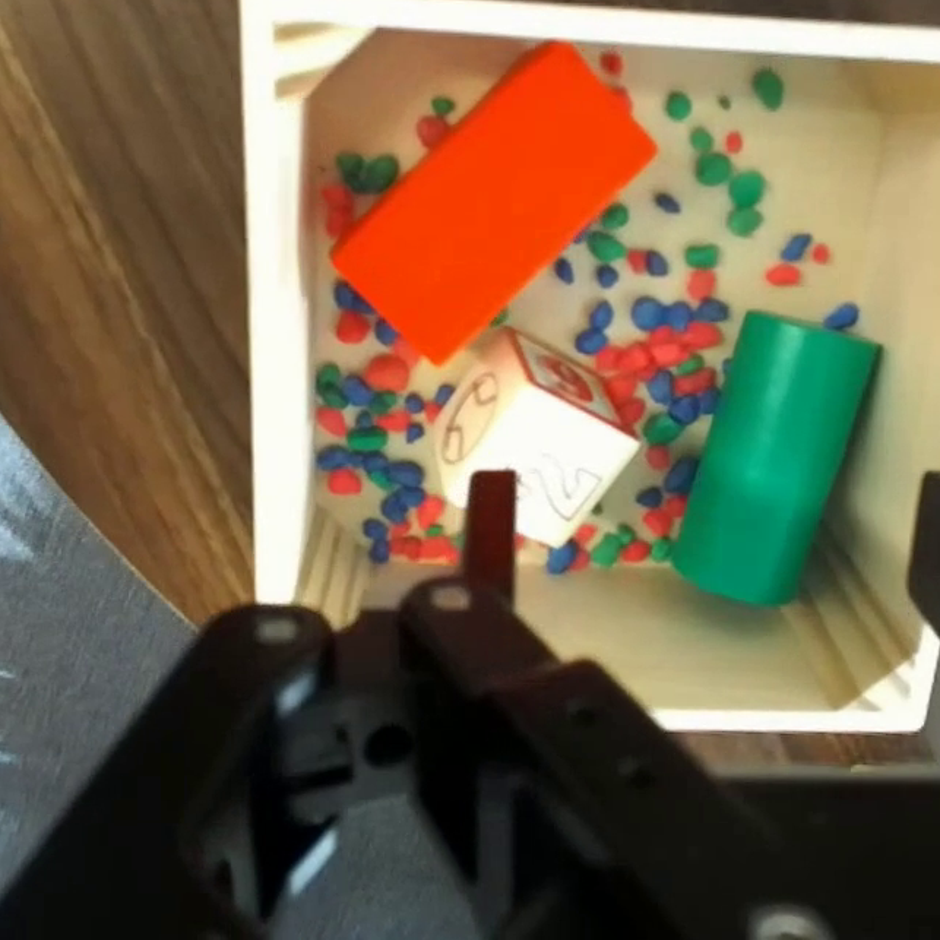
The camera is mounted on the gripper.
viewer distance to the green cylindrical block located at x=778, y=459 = 23 centimeters.
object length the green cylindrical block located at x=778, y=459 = 6 centimeters.
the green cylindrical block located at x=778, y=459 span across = 3 centimeters.
